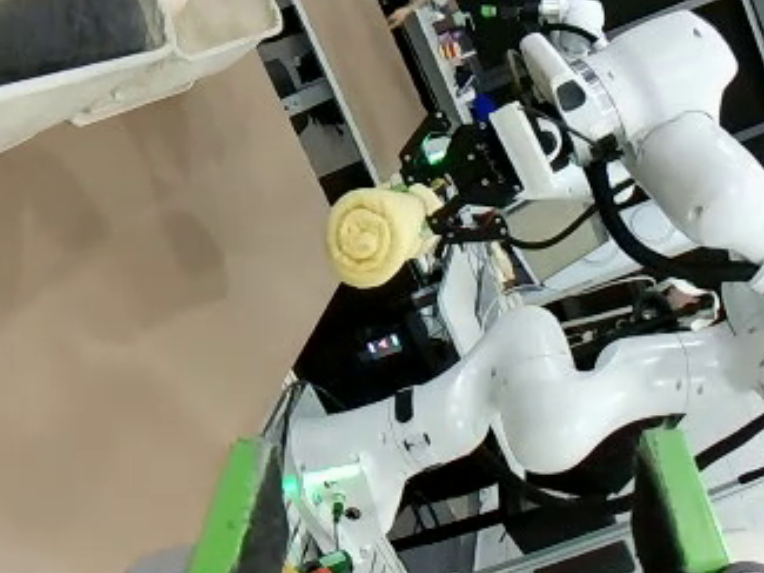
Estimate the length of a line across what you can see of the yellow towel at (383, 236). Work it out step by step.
Actual span ≈ 7.7 cm
Edge pixels: (381, 188), (385, 279)
Apparent span = √((385 - 381)² + (279 - 188)²) = 91 px
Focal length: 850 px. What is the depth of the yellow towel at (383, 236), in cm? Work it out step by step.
Depth = focal length × actual span / apparent span = 850 × 7.7 / 91 = 71.9 cm
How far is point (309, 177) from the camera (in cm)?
117.1
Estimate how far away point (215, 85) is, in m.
0.968
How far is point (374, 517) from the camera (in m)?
1.098
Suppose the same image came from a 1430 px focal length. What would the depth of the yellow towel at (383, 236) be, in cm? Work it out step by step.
Depth = focal length × actual span / apparent span = 1430 × 7.7 / 91 = 121.0 cm
